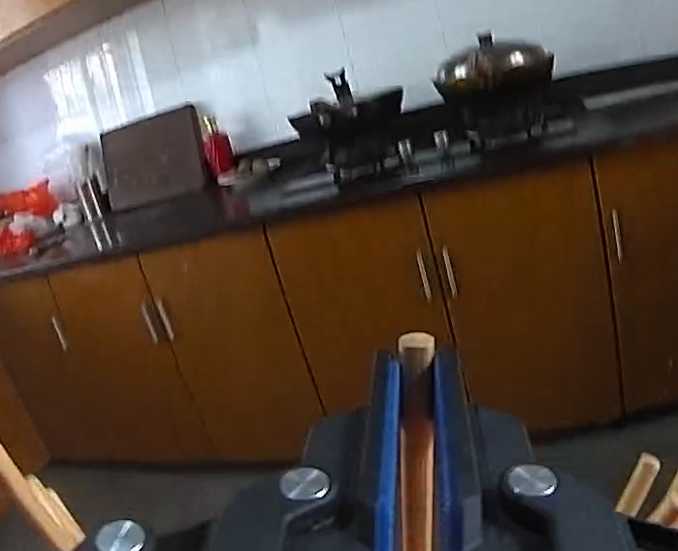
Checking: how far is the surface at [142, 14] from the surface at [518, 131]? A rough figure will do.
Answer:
Approx. 1.4 metres
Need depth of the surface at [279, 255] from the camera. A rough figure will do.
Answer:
Approx. 1.4 metres
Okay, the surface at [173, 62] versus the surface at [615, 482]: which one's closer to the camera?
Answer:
The surface at [615, 482]
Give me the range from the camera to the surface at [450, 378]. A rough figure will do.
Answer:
Approx. 0.1 metres
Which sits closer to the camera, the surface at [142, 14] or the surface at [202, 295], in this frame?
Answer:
The surface at [202, 295]
